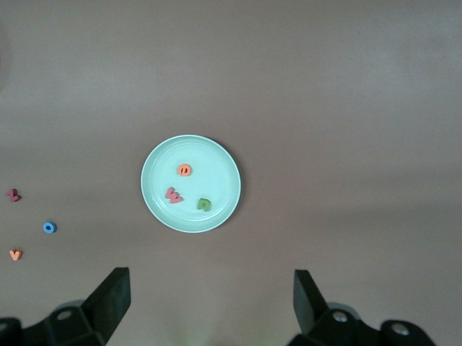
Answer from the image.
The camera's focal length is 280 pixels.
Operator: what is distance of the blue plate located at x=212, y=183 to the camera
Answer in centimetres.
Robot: 56.2cm.
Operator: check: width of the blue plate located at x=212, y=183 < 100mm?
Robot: No.
